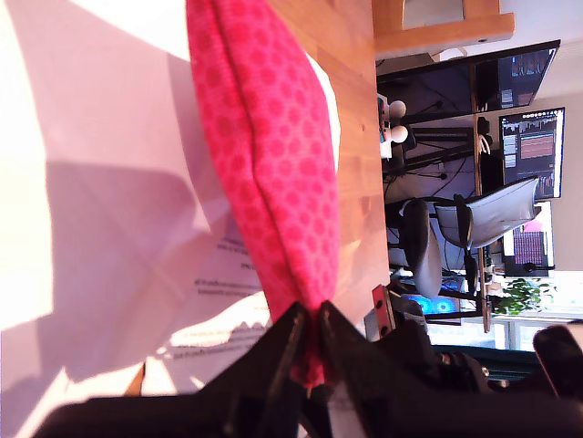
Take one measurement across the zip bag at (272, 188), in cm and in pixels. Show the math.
Real size: about 3.7 cm
Edge pixels: (228, 197), (336, 177)
Apparent size = sqrt((336 - 228)^2 + (197 - 177)^2) = 110 px
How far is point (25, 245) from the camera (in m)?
0.135
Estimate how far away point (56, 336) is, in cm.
14.3
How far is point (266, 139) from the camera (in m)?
0.122
